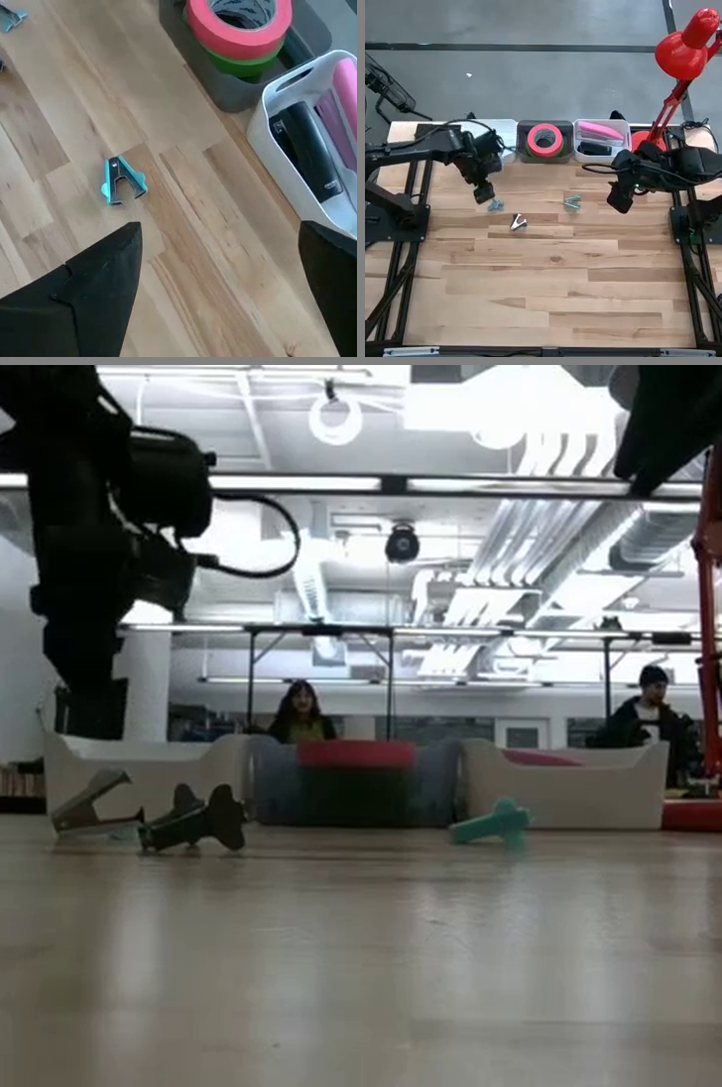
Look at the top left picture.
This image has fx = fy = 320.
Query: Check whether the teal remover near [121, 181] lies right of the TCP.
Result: no
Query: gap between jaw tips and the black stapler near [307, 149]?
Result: about 0.284 meters
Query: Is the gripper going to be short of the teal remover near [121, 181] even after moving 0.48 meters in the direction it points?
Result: no
